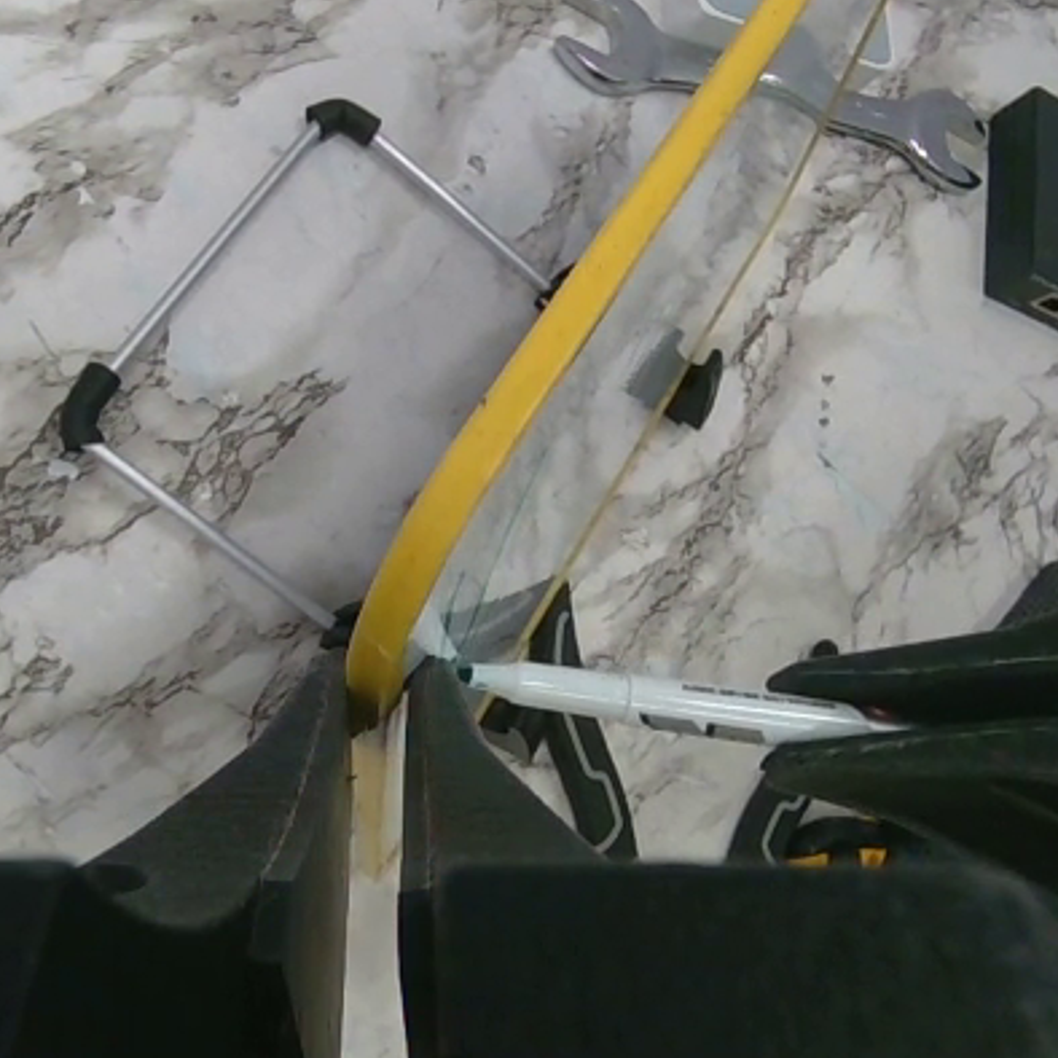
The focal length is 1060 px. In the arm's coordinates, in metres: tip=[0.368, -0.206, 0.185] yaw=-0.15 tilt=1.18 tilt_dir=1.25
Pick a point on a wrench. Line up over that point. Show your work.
Wrench: at (871, 116)
Where the gripper would land: (188, 761)
Offset right in the picture ≈ 0.277 m
Offset up in the picture ≈ 0.283 m
Picture right, in the arm's axes = (cos(yaw), sin(yaw)) = (cos(-0.15), sin(-0.15)) = (0.989, -0.149)
Picture up, in the arm's axes = (-sin(yaw), cos(yaw)) = (0.149, 0.989)
Move = offset right * picture right + offset up * picture up = 0.277 * (0.989, -0.149) + 0.283 * (0.149, 0.989) = (0.316, 0.239) m
Target = tip + move = (0.368, -0.206) + (0.316, 0.239) = (0.684, 0.033) m
Length of the move = sqrt(0.316^2 + 0.239^2) = 0.396 m
Lined up before the move (within 0.02 m)? 0.396 >= 0.02, so no
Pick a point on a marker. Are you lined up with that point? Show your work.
Marker: at (694, 699)
Where the gripper would land: (188, 761)
Offset right in the picture ≈ 0.066 m
Offset up in the picture ≈ 0.003 m
Picture right, in the arm's axes = (cos(yaw), sin(yaw)) = (cos(-0.15), sin(-0.15)) = (0.989, -0.149)
Picture up, in the arm's axes = (-sin(yaw), cos(yaw)) = (0.149, 0.989)
Move = offset right * picture right + offset up * picture up = 0.066 * (0.989, -0.149) + 0.003 * (0.149, 0.989) = (0.066, -0.007) m
Target = tip + move = (0.368, -0.206) + (0.066, -0.007) = (0.434, -0.213) m
Length of the move = sqrt(0.066^2 + (-0.007)^2) = 0.066 m
Lined up (within 0.02 m)? 0.066 >= 0.02, so no
